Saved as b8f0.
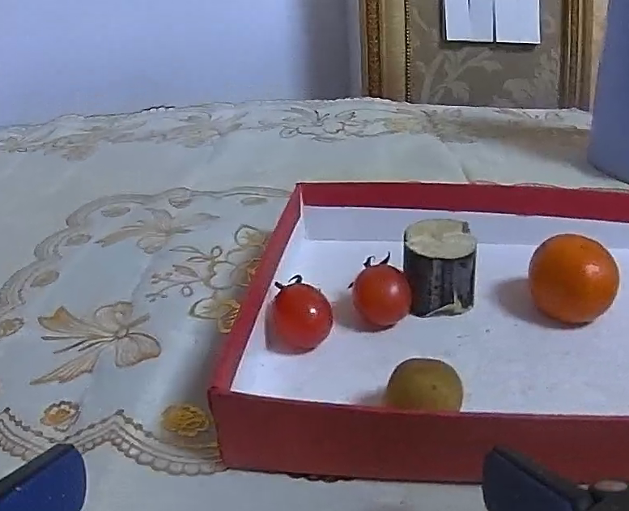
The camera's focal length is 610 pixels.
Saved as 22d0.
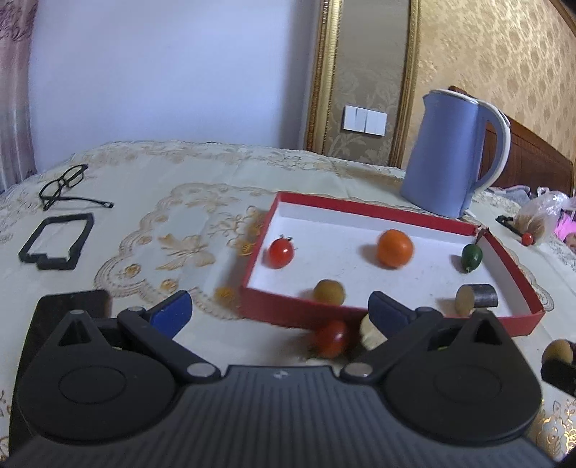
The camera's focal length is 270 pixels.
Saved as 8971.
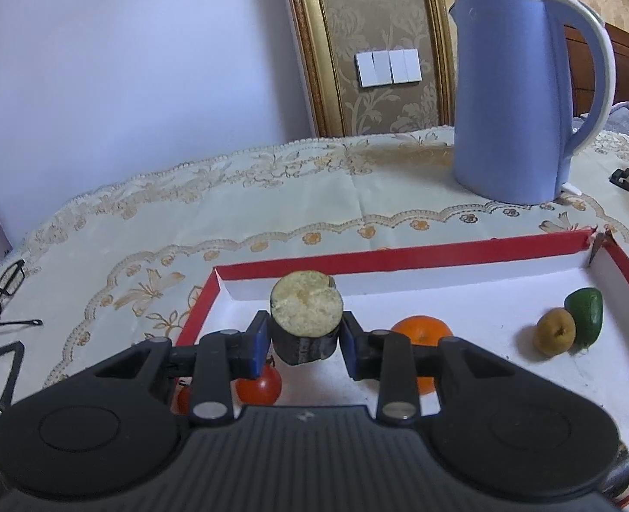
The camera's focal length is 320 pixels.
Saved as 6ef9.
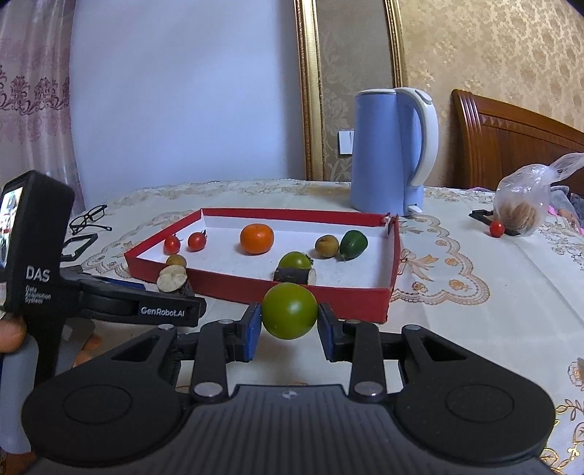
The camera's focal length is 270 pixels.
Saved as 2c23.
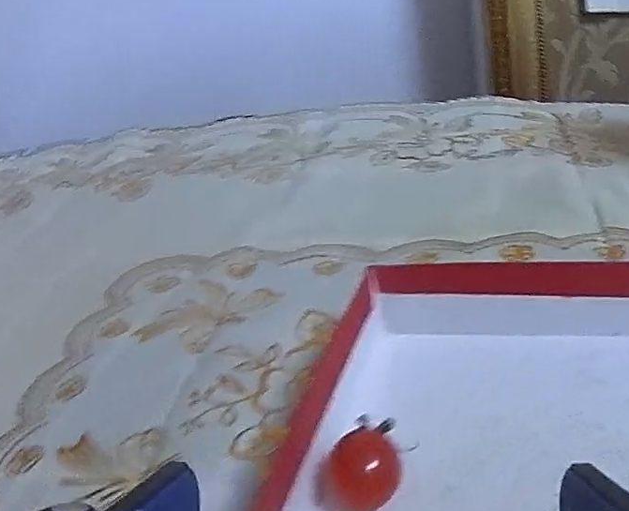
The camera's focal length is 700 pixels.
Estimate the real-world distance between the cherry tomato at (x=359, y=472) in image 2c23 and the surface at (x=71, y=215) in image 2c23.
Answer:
I get 399 millimetres.
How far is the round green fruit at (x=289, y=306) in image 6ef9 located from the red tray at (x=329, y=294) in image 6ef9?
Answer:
My estimate is 92 millimetres.
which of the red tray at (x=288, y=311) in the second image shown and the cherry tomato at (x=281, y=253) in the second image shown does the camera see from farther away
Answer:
The cherry tomato is further.
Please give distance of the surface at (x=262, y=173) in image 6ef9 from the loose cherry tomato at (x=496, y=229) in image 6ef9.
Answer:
That's roughly 930 millimetres.
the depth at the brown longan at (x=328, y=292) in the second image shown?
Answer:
Its depth is about 206 millimetres.
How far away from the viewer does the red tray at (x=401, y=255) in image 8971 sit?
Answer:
It's 218 millimetres away.
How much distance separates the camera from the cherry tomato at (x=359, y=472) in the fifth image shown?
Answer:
218 millimetres from the camera.
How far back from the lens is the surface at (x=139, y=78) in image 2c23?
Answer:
Close to 967 millimetres.
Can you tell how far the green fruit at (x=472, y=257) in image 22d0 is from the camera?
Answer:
The green fruit at (x=472, y=257) in image 22d0 sits about 272 millimetres away.
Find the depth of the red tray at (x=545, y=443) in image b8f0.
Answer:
Estimated at 166 millimetres.
